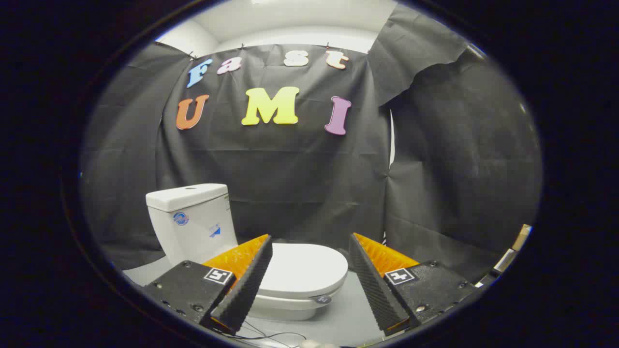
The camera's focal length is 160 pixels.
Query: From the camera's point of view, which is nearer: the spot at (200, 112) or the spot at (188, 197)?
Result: The spot at (188, 197).
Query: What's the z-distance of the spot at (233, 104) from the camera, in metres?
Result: 0.963 m.
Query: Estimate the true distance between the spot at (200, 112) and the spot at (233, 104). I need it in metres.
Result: 0.342 m.
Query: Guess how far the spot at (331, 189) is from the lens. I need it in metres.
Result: 1.088 m.
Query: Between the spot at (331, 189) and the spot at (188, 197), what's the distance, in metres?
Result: 0.892 m.
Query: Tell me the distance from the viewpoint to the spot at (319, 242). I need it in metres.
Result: 1.088 m.
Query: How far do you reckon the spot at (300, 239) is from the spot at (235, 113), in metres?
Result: 1.198 m.
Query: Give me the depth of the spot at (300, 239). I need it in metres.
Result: 1.091 m.
